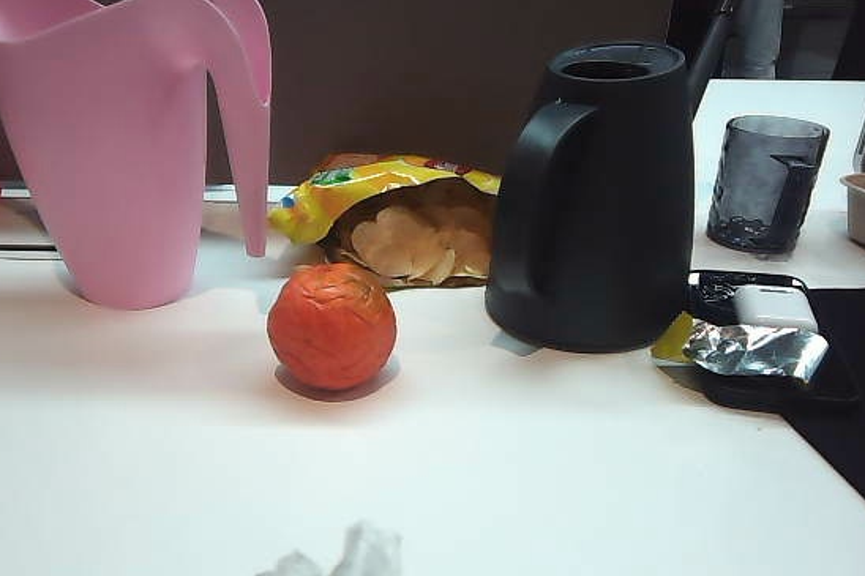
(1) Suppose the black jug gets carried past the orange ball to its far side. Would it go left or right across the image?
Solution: left
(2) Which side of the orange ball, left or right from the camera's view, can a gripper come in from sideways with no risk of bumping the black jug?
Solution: left
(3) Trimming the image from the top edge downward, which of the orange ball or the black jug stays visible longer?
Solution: the orange ball
